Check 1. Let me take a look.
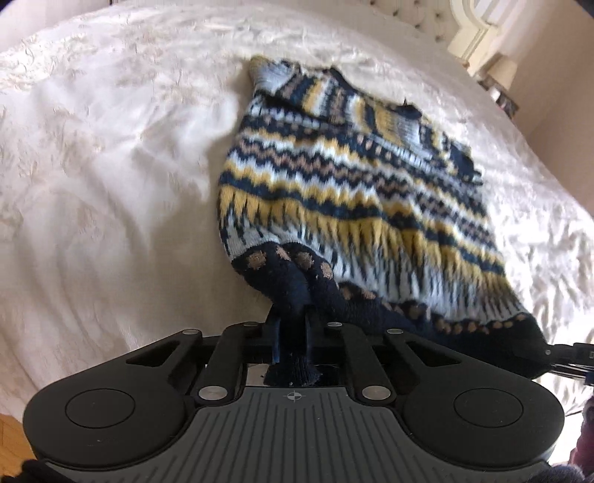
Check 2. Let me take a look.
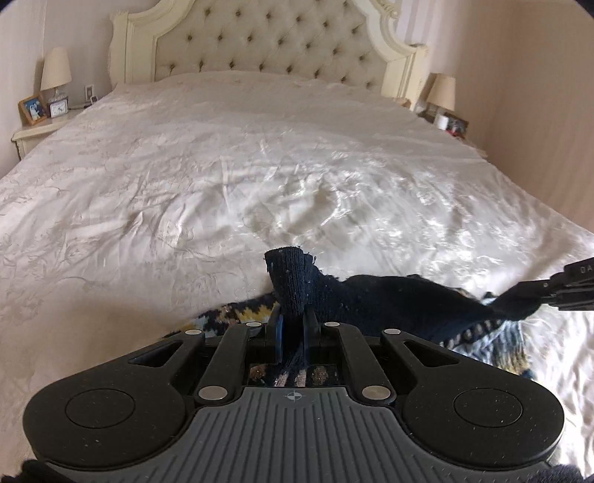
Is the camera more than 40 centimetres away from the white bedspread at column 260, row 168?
yes
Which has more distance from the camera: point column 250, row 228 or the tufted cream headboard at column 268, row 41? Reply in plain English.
Given the tufted cream headboard at column 268, row 41 and point column 250, row 228, the farther one from the lens is the tufted cream headboard at column 268, row 41.
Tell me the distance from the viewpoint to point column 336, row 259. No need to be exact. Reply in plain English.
The camera sees point column 336, row 259 at a depth of 37 centimetres.
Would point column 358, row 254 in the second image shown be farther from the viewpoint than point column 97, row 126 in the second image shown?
no
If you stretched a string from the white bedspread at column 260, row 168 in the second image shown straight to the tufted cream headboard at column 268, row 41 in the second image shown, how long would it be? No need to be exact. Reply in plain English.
distance from the white bedspread at column 260, row 168 in the second image shown to the tufted cream headboard at column 268, row 41 in the second image shown is roughly 110 centimetres
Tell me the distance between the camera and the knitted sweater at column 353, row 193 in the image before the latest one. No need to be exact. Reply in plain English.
Relative to the camera, the knitted sweater at column 353, row 193 in the image before the latest one sits at a depth of 28 centimetres.
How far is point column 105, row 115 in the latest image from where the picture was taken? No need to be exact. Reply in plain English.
The estimated depth of point column 105, row 115 in the latest image from the camera is 73 centimetres.
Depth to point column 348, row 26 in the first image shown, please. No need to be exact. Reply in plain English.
Seen from the camera, point column 348, row 26 in the first image shown lies at a depth of 84 centimetres.
